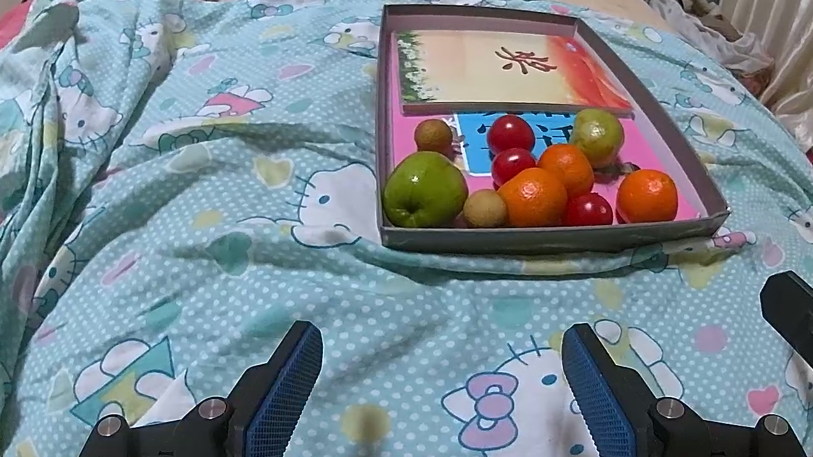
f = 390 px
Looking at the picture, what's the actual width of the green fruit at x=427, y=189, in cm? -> ~4.2 cm.
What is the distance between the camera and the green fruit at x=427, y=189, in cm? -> ~18.7 cm.
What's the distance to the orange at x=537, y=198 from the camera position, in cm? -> ~20.0 cm.
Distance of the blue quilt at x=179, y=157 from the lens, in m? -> ~0.219 m.
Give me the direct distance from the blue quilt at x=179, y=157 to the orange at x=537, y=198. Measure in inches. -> ~9.1 in.
